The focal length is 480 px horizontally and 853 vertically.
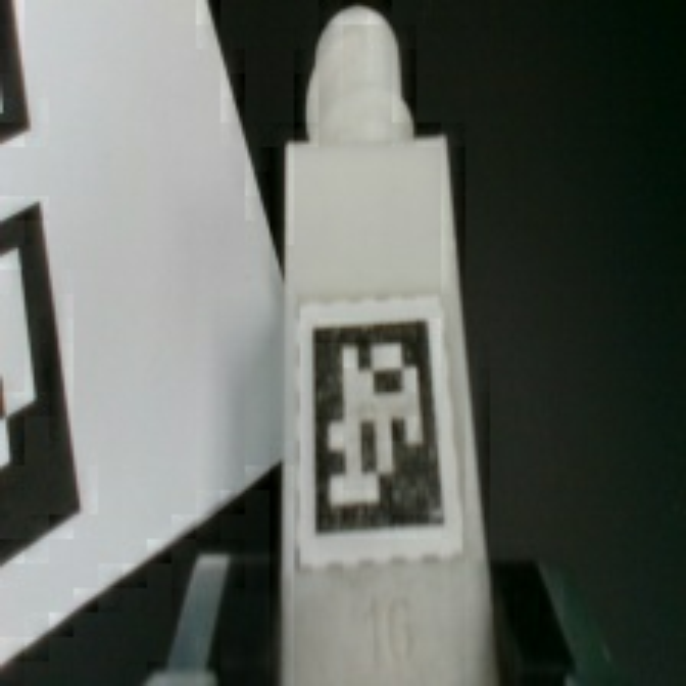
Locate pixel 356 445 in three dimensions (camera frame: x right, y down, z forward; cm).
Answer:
(0.1, 0.9, 6.8)

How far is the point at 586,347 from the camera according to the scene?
0.380 feet

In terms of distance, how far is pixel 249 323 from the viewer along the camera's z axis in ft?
0.362

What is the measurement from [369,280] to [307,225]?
0.45 inches

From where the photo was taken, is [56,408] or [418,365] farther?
[56,408]

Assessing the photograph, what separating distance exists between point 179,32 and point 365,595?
10.6 cm

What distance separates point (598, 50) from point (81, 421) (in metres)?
0.148

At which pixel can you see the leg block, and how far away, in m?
(375, 399), 0.070 m

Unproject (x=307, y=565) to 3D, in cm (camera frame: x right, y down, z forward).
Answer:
(-0.5, 1.7, 6.5)

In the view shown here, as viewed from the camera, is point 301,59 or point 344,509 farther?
point 301,59

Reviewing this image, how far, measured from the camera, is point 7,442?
9.8cm

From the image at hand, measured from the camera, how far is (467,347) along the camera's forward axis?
0.113 metres

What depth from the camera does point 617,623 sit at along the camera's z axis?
99 mm

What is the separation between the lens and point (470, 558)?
0.066 m

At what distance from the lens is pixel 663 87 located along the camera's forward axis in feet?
0.465

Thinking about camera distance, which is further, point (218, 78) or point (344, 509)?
point (218, 78)

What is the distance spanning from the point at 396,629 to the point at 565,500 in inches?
2.29

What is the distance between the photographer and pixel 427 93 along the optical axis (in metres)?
0.134
